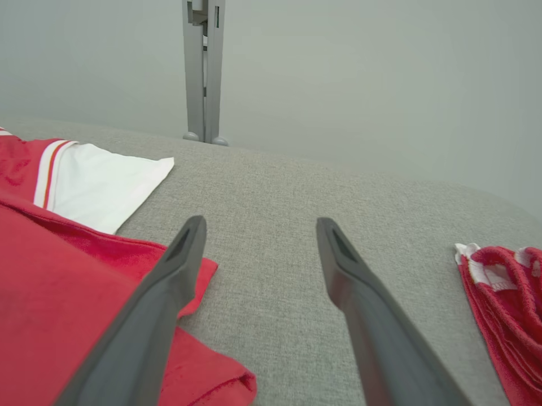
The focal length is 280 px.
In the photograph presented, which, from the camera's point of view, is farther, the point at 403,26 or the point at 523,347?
the point at 403,26

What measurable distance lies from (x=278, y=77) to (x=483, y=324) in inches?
20.87

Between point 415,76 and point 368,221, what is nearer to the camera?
point 368,221

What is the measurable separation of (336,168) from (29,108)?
2.521 feet

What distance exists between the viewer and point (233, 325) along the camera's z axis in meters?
0.170

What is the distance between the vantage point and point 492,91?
0.580 metres

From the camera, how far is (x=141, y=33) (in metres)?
0.537

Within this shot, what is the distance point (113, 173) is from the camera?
0.265 metres

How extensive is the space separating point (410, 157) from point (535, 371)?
1.896 feet

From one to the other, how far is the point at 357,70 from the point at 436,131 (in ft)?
0.758

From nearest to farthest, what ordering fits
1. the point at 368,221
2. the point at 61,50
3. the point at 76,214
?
1. the point at 76,214
2. the point at 368,221
3. the point at 61,50

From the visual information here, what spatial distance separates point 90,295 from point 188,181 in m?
0.152

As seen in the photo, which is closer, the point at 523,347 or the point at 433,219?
the point at 523,347

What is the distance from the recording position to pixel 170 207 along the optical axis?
24.0cm

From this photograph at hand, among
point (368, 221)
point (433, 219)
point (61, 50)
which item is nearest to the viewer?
point (368, 221)

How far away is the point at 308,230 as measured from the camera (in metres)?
0.248

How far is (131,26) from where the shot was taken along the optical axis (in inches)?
20.86

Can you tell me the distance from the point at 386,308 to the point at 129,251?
175 millimetres

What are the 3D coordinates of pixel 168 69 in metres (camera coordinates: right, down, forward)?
(-0.219, -0.287, 0.576)

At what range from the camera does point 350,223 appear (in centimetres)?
27.0

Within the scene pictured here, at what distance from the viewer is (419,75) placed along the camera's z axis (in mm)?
566

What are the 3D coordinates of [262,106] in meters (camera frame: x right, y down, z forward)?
(-0.019, -0.214, 0.619)

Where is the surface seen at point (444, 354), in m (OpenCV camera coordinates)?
(0.110, 0.097, 0.183)
